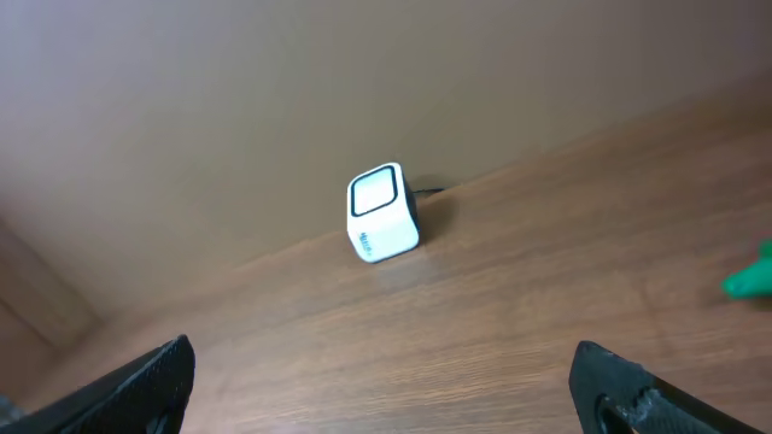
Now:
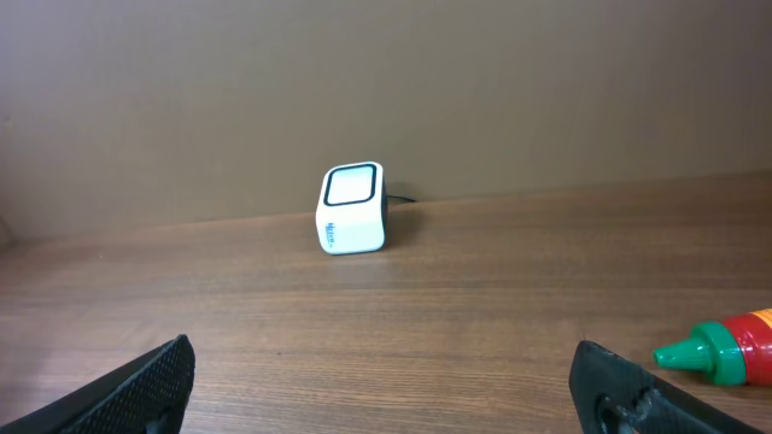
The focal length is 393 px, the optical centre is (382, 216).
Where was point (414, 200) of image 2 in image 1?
[441, 189]
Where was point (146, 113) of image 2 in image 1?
[175, 176]
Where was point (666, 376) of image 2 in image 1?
[743, 307]
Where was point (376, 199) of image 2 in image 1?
[401, 198]
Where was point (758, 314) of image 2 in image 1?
out of view
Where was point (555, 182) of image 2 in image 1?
[580, 132]
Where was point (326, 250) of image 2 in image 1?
[365, 259]
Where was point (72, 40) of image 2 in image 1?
[97, 129]
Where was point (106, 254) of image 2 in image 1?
[174, 312]
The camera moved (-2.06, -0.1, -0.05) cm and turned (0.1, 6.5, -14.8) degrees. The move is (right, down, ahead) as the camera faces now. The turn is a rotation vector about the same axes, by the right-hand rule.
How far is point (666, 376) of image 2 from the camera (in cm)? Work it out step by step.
In image 1: (743, 307)
Lens distortion: small
Without the rotation = (743, 307) rotated by (-0.1, -6.5, 14.8) degrees = (638, 376)
Parallax in x = 638 - 666 = -28 px
Pixels from centre = 638 - 382 = 256 px
Depth = (focal length * move right - pixels from centre * move ahead) / parallax = (393 * (-2.06) - 256 * (-0.05)) / (-28) = (-809.58 - (-12.8)) / (-28) = -796.78 / (-28) = 28.5 cm
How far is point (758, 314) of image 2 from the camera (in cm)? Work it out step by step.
In image 1: out of view, so can't triangulate
Depth: about 26.1 cm
